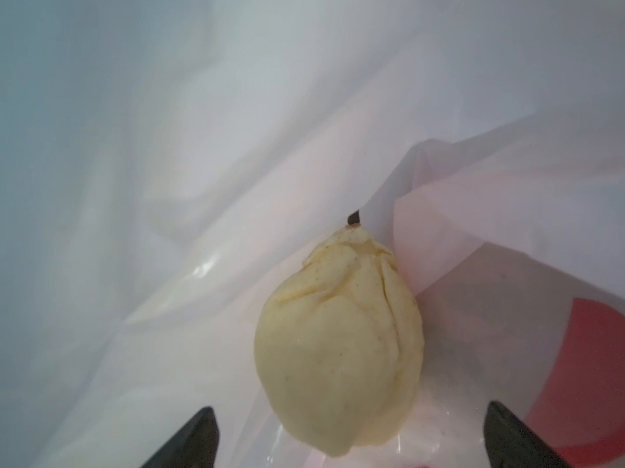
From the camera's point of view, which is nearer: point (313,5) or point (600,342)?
Point (600,342)

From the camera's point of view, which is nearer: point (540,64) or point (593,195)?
Point (593,195)

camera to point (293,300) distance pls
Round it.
0.12 m

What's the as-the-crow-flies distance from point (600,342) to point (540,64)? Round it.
0.11 m

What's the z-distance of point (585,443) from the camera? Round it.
0.09 m

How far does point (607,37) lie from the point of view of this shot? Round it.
0.11 m

